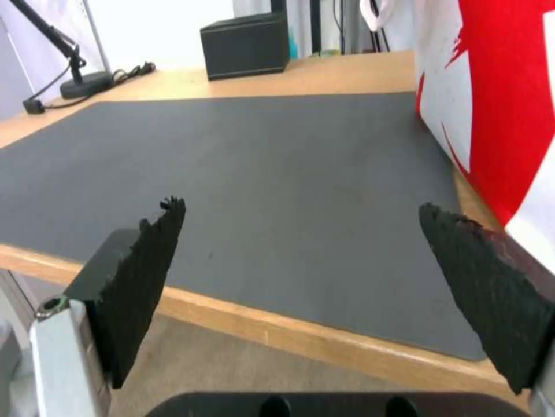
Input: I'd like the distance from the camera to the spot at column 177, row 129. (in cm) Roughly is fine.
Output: About 50 cm.
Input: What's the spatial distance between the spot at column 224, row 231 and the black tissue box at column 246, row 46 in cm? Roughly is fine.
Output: About 50 cm.
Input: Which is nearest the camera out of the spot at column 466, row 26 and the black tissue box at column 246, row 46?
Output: The spot at column 466, row 26.
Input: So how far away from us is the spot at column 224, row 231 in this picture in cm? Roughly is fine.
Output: About 28 cm.
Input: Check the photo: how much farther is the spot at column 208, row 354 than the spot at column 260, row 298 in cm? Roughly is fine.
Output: About 88 cm.
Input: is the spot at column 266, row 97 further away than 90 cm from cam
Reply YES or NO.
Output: NO.
